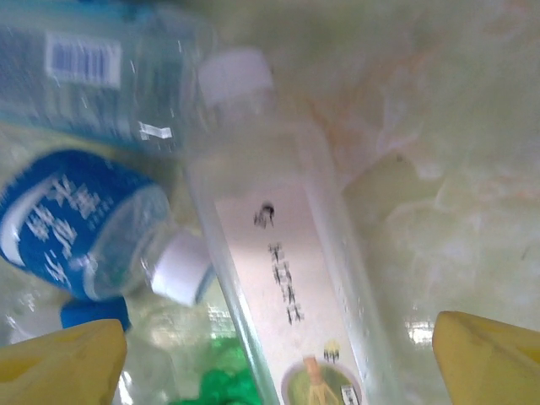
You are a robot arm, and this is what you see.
Prompt: Swinging the camera to the right, is the blue cap located at (78, 312) lost from view earlier or later than the middle of the current shot?
Response: earlier

Prompt: After rotating the image 180 degrees, does the bottle located at (285, 255) appear to the left of the blue cap located at (78, 312)?
Response: yes

